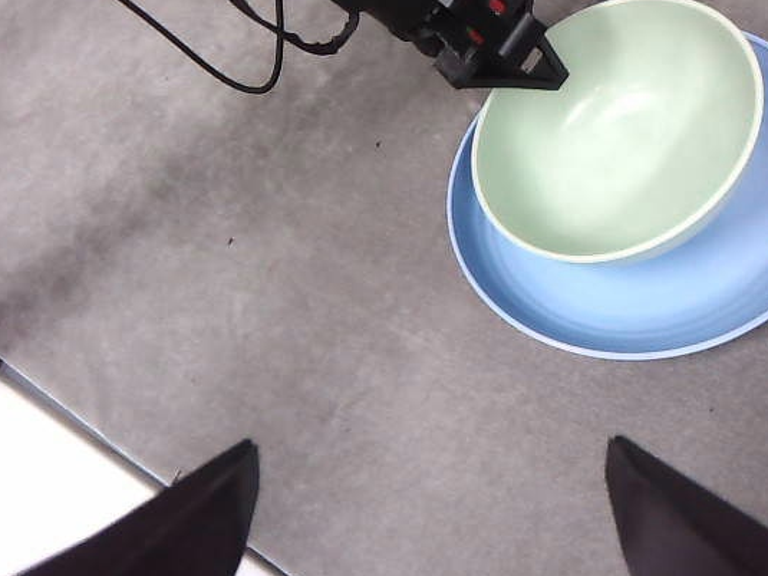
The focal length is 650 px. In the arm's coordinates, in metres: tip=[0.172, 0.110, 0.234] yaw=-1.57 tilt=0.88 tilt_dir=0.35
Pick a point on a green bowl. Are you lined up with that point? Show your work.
Green bowl: pixel (615, 125)
Spot straight below the gripper: (601, 553)
Gap right in the picture ≈ 0.033 m
Gap up in the picture ≈ 0.222 m
Picture right, in the arm's axes = (cos(yaw), sin(yaw)) = (cos(-1.57), sin(-1.57)) = (0.001, -1.000)
Picture up, in the arm's axes = (-sin(yaw), cos(yaw)) = (1.000, 0.001)
Move = gap right × picture right + gap up × picture up = 0.033 × (0.001, -1.000) + 0.222 × (1.000, 0.001) = (0.222, -0.033) m
Target = tip + move = (0.172, 0.110) + (0.222, -0.033) = (0.394, 0.077) m
Length of the move = √(0.222² + (-0.033)²) = 0.224 m
Lined up (within 0.02 m)? 0.224 ≥ 0.02, so no
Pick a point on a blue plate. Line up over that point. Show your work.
Blue plate: pixel (708, 285)
Spot straight below the gripper: (601, 553)
Gap right in the picture ≈ 0.066 m
Gap up in the picture ≈ 0.125 m
Picture right, in the arm's axes = (cos(yaw), sin(yaw)) = (cos(-1.57), sin(-1.57)) = (0.001, -1.000)
Picture up, in the arm's axes = (-sin(yaw), cos(yaw)) = (1.000, 0.001)
Move = gap right × picture right + gap up × picture up = 0.066 × (0.001, -1.000) + 0.125 × (1.000, 0.001) = (0.125, -0.066) m
Target = tip + move = (0.172, 0.110) + (0.125, -0.066) = (0.297, 0.044) m
Length of the move = √(0.125² + (-0.066)²) = 0.141 m
Lined up already (within 0.02 m)? 0.141 ≥ 0.02, so no
